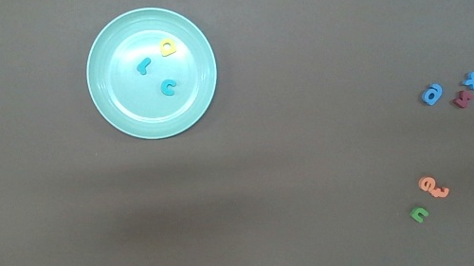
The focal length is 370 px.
### For a two-finger grasp, how wide is the blue plate seen at [151, 90]? Round it. Reply in plain English.
The blue plate seen at [151, 90] measures 20cm across.

### Work out how far the blue plate seen at [151, 90] is from the camera's viewpoint. Round it. Reply in plain English.
Looking through the camera, the blue plate seen at [151, 90] is about 58cm away.

